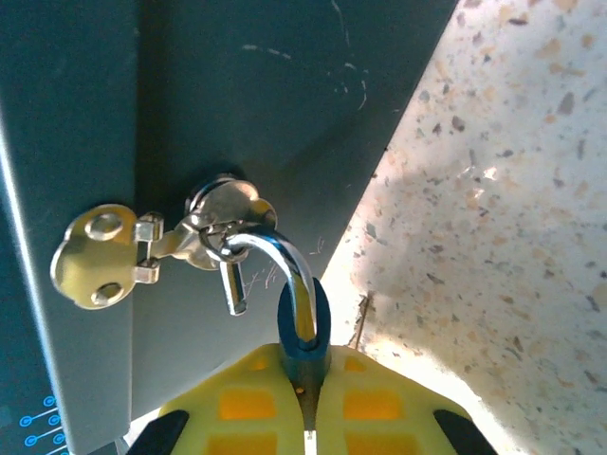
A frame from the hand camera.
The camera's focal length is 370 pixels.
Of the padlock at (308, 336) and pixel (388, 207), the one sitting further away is pixel (388, 207).
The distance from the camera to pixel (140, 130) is 0.05 metres.
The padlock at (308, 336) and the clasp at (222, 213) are 0.03 metres apart.
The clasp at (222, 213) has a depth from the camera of 0.07 metres.
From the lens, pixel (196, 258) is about 0.07 metres away.
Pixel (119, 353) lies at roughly 0.08 metres from the camera.
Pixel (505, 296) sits 0.07 metres from the camera.
